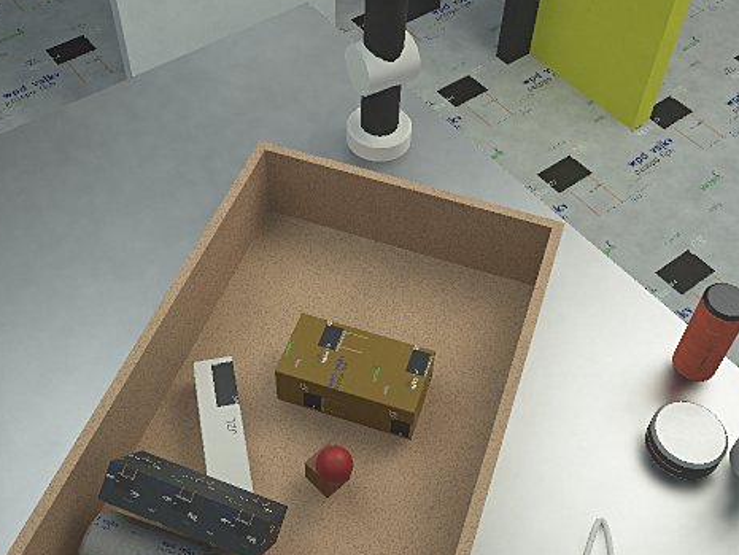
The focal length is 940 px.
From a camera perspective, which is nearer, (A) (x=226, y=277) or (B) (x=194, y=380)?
(B) (x=194, y=380)

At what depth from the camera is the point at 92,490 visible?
98.7cm

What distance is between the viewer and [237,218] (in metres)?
1.176

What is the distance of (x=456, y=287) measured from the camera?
48.15 inches

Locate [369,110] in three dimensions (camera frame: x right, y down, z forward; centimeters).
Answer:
(0.0, -23.3, 131.2)

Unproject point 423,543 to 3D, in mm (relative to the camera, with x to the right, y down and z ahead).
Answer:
(57, 281, 1013)

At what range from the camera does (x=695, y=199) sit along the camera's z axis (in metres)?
2.316

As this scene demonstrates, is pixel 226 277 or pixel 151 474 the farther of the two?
pixel 226 277

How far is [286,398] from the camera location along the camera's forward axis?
1.104m

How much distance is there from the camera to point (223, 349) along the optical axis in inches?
45.43

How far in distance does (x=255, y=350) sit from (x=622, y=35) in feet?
5.101

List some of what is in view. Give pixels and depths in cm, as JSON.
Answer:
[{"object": "box", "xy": [194, 503], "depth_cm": 90.8}, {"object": "can", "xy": [685, 439], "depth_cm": 106.2}]

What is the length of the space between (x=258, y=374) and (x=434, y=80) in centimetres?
160.1

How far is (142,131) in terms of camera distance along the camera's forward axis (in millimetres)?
1387

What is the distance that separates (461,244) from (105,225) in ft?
1.577

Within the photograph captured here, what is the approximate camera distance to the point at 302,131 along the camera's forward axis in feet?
4.583

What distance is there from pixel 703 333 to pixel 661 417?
0.349 ft
